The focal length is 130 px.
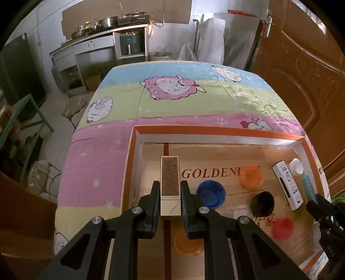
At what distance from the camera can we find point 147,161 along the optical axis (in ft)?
0.50

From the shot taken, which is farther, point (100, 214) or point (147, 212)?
point (100, 214)

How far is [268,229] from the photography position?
10.5cm

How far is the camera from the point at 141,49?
3.643 feet

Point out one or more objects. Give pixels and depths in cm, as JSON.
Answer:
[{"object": "orange-rimmed cardboard tray", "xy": [194, 130], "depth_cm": 15.1}, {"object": "sheep-print cloth", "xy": [172, 101], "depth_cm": 22.4}, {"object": "yellow-orange cap", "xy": [187, 243], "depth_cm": 9.8}]

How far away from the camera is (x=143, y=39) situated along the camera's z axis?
1018mm

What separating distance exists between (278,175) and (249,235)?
0.15 m

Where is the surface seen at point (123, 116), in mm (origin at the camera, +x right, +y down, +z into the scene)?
(-76, -54, 199)

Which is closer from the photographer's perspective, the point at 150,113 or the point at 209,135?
the point at 209,135

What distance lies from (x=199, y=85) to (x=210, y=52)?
3.500ft

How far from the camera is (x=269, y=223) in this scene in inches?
4.30

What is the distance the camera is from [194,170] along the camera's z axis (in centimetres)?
14.9

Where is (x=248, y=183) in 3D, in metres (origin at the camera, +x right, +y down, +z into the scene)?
(0.089, 0.037, 0.129)

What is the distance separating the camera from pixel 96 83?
50.64 inches

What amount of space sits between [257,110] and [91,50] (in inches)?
63.64

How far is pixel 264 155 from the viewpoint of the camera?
16.5 cm

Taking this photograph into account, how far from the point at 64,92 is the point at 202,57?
1.97 m

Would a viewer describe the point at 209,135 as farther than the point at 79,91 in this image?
No
